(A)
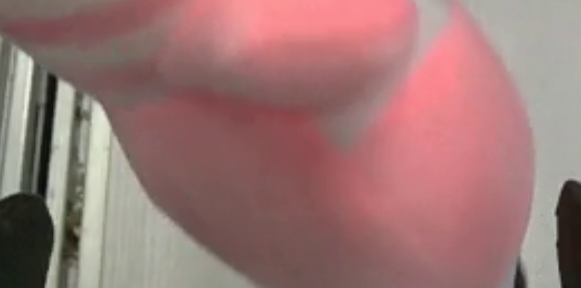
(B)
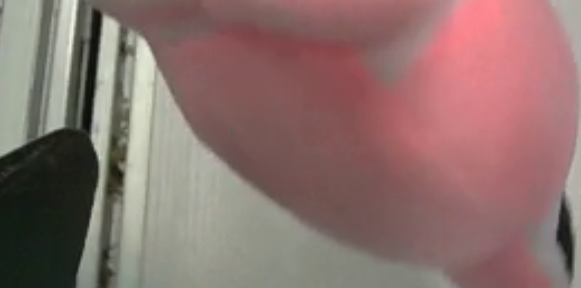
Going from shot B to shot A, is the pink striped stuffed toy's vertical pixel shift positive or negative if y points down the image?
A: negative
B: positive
B
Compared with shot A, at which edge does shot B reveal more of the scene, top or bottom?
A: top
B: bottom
B
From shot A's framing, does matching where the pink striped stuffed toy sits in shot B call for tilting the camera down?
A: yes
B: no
A
